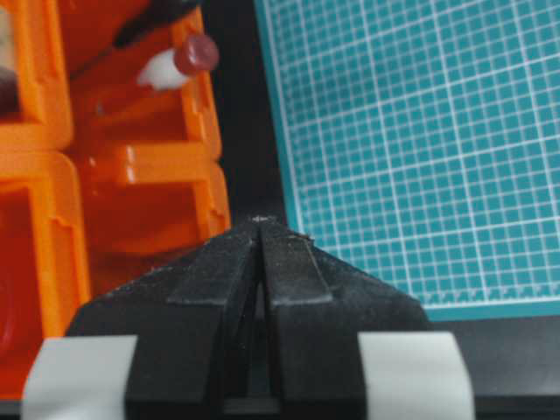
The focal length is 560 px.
Tell me how far into the scene the surface at (487, 243) sits, measured from the camera. (Unit: centimetres) Use a full sentence.
Answer: Measured from the camera, the surface at (487, 243) is 37.1 centimetres away.
Find the real distance, not the image one, between the surface at (485, 220) and the surface at (410, 234). (Unit: centimetres) Use a full sentence.
Answer: The direct distance between the surface at (485, 220) and the surface at (410, 234) works out to 5.2 centimetres.
Would you say the surface at (274, 92) sits under 60 centimetres away from the camera?
Answer: yes
How far are the surface at (274, 92) and the surface at (487, 243) from each other in centimetres? Use a full sentence.
Answer: Between the surface at (274, 92) and the surface at (487, 243), the distance is 20.6 centimetres.
